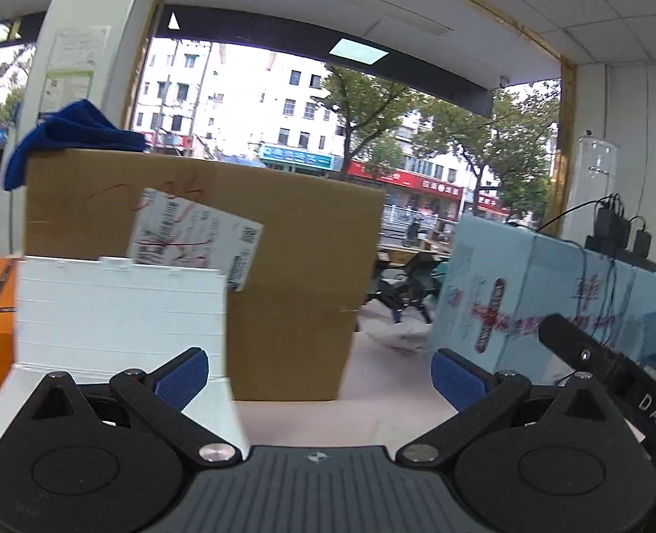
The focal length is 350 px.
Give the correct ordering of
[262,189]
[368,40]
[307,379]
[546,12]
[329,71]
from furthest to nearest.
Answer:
1. [329,71]
2. [368,40]
3. [546,12]
4. [307,379]
5. [262,189]

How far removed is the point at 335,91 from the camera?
373.9 cm

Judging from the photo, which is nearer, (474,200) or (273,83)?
(273,83)

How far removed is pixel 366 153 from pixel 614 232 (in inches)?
144.90

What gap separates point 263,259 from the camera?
14.16 inches

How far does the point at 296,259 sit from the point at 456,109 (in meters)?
4.35

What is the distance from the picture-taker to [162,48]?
285.4 centimetres

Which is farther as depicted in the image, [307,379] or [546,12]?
[546,12]

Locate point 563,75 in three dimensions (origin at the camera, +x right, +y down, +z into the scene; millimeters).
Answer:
(2176, -1744, 2275)

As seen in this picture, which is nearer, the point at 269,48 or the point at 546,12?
the point at 546,12

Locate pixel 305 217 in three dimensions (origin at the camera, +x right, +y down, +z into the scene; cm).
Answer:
(-2.4, -5.2, 36.4)

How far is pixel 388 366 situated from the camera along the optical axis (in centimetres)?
57.7

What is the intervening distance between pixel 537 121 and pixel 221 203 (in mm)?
4089

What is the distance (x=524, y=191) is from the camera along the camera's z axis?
135.63 inches

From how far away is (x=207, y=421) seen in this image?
29.0cm

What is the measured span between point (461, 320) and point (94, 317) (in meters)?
0.51

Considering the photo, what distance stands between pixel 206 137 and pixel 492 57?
3234mm

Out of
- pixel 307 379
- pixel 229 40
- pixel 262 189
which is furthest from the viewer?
pixel 229 40

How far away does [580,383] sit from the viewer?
7.9cm

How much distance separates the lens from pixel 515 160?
3.54m

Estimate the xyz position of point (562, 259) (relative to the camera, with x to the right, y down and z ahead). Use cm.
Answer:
(36.7, -1.2, 45.5)

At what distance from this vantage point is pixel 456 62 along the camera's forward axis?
10.867 ft

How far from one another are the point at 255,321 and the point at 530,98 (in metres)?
4.22
